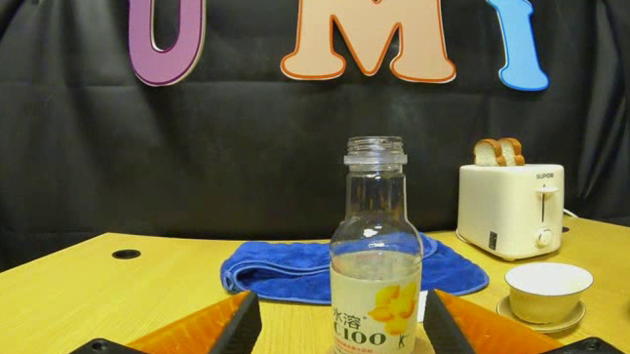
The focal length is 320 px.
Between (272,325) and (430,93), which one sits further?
(430,93)

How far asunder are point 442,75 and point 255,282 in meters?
0.537

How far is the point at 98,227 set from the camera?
595 millimetres

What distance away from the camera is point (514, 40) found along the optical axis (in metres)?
0.562

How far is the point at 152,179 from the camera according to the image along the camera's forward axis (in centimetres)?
58.2

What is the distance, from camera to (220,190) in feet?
1.936

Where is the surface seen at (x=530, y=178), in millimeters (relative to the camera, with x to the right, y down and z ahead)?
(316, 7, 382)

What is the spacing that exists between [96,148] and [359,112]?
22.34 inches

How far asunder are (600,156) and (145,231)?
121.4 centimetres

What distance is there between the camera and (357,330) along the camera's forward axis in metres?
0.186

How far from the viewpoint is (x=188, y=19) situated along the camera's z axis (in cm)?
43.6

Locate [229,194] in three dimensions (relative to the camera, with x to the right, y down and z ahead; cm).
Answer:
(-16.7, 4.0, 59.2)

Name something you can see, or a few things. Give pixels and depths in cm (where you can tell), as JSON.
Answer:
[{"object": "clear water bottle", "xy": [375, 262]}, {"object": "white toaster", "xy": [511, 207], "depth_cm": 39.8}, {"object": "blue towel", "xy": [304, 268], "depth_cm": 40.5}, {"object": "wooden table", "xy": [41, 301]}, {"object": "white teacup", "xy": [547, 291], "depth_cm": 20.1}]

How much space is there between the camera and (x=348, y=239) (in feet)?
0.619

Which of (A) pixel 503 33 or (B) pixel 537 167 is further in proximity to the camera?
(A) pixel 503 33

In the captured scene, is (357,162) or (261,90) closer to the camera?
(357,162)

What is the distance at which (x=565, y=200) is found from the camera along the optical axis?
0.636m

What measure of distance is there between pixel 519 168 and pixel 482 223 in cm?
13.0
